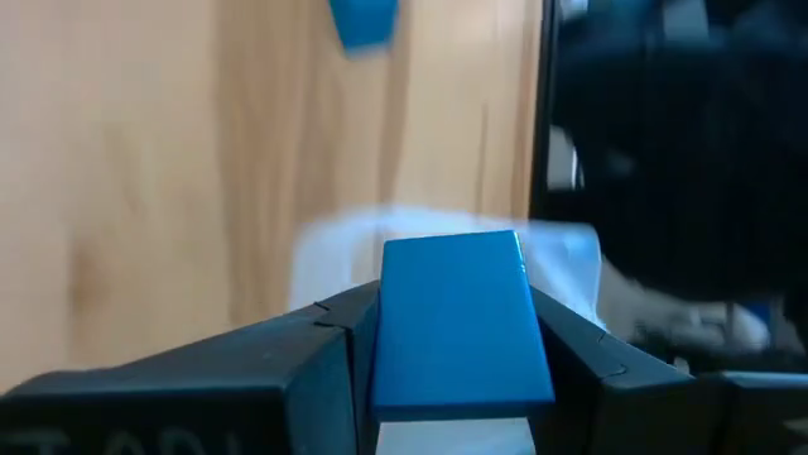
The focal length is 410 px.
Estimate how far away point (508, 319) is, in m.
0.077
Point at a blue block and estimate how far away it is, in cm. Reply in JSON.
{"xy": [461, 368], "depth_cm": 7.1}
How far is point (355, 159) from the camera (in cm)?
22.6
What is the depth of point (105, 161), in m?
0.156
